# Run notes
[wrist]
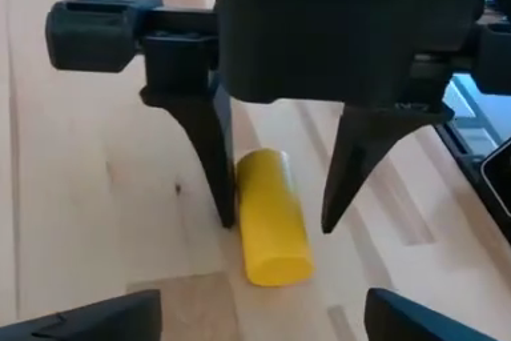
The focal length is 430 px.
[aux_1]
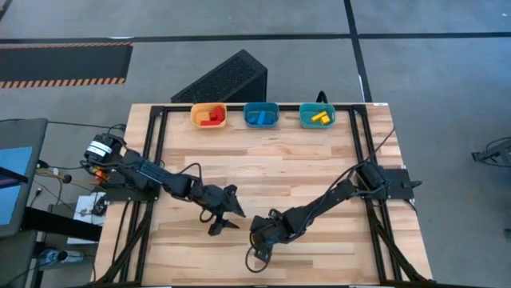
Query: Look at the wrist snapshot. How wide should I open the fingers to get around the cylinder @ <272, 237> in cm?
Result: I'd estimate 3.0 cm.
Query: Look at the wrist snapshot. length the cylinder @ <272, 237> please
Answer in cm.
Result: Probably 6.9 cm.
